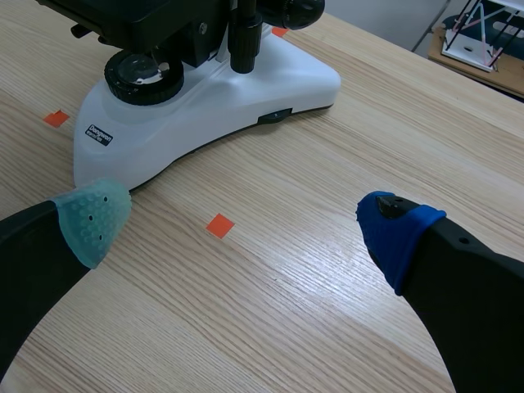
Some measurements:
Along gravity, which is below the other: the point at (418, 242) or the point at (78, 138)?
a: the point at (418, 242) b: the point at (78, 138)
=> b: the point at (78, 138)
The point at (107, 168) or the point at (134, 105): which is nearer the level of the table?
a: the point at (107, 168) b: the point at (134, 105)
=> a: the point at (107, 168)
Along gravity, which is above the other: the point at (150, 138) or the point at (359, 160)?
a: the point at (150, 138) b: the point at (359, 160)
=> a: the point at (150, 138)
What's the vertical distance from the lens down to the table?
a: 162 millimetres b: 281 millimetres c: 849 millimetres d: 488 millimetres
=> b: 281 millimetres
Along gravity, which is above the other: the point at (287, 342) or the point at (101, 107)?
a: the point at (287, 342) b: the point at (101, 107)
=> b: the point at (101, 107)
